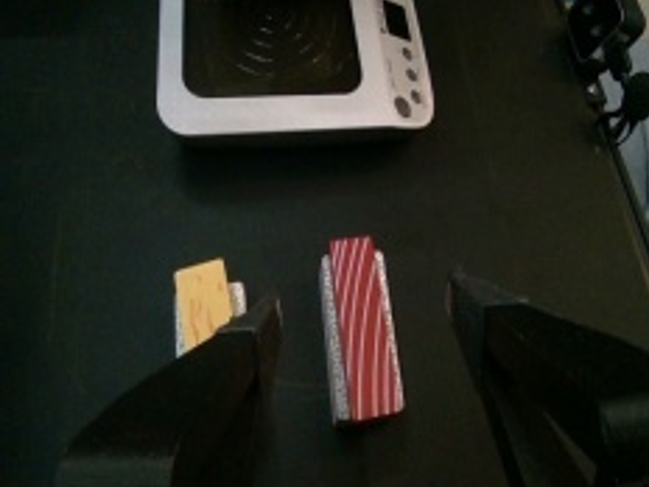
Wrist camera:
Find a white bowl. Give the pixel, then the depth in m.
This photo doesn't show any white bowl.

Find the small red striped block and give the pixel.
[362, 331]

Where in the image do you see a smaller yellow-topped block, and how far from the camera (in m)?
[216, 303], 0.212 m

